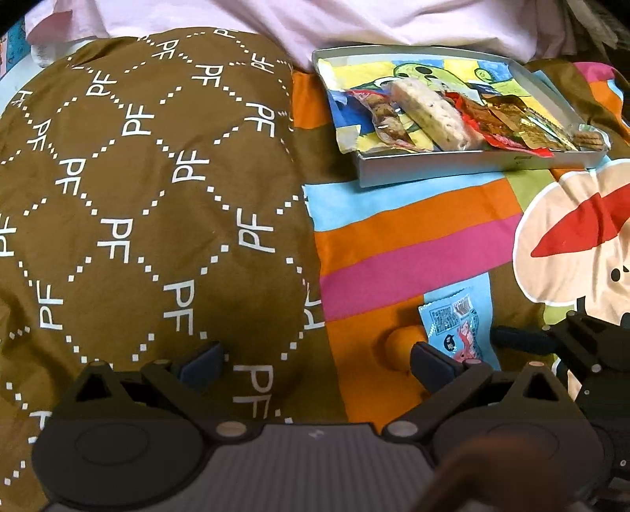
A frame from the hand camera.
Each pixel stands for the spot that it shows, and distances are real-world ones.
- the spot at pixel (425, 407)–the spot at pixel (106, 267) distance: 19.5cm
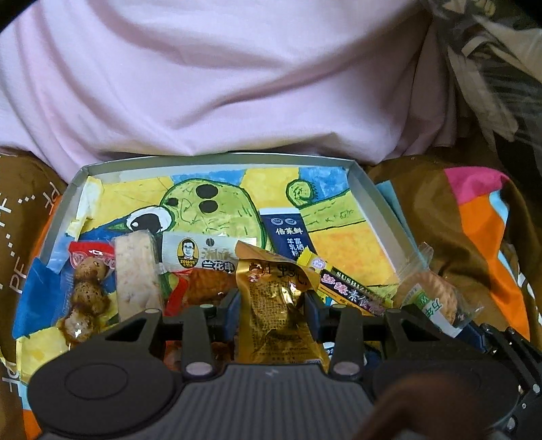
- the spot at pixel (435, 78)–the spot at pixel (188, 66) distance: 36.5cm
